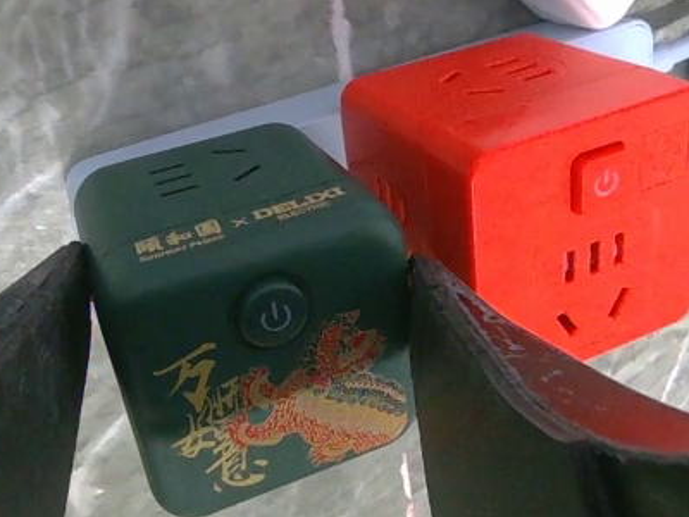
**Which half of the picture would contain the red cube socket near (526, 142), left or right, after a flip that keeps the top and bottom edges where they are?
1: left
2: right**
1

**If you scanned the image starting at its right edge, which would you reach last, the green cube socket near (247, 252) or the red cube socket near (526, 142)?
1: the green cube socket
2: the red cube socket**
1

